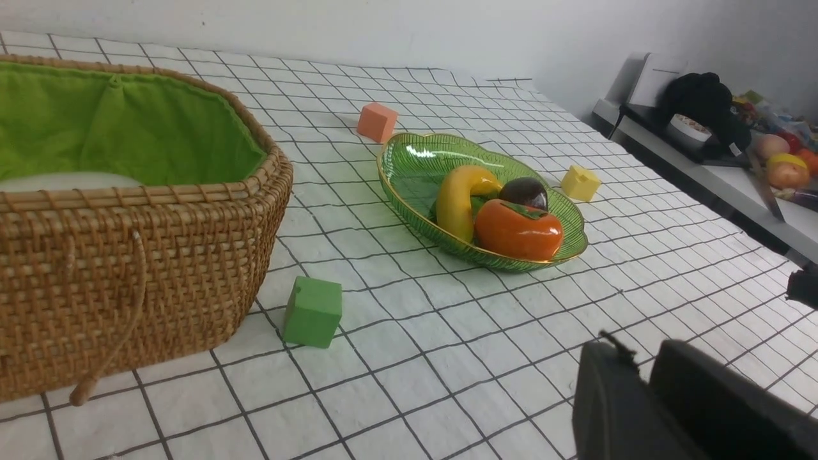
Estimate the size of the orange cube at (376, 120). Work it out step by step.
Actual size ≈ 4.9 cm
Edges: (370, 138), (383, 105)
Size in the image = √((383 − 370)² + (138 − 105)²) = 35 px
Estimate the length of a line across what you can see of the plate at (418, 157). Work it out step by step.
Actual size ≈ 24.6 cm
Edges: (377, 164), (586, 247)
Size in the image = √((586 − 377)² + (247 − 164)²) = 225 px
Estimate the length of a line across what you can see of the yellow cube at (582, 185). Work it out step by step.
Actual size ≈ 4.9 cm
Edges: (565, 175), (594, 192)
Size in the image = √((594 − 565)² + (192 − 175)²) = 34 px
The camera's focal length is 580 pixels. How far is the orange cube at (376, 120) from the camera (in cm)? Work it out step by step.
Distance from the camera = focal length × actual size ÷ size in the image = 580 × 4.9 ÷ 35 = 81.2 cm
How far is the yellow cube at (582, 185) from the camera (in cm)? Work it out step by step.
Distance from the camera = focal length × actual size ÷ size in the image = 580 × 4.9 ÷ 34 = 83.6 cm
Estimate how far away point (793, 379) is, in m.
0.64
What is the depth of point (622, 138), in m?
1.45
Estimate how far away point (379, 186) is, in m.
0.67
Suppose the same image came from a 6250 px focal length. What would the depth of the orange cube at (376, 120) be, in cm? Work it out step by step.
Distance from the camera = focal length × actual size ÷ size in the image = 6250 × 4.9 ÷ 35 = 875.0 cm
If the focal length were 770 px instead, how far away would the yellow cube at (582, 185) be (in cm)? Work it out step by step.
Distance from the camera = focal length × actual size ÷ size in the image = 770 × 4.9 ÷ 34 = 111.0 cm
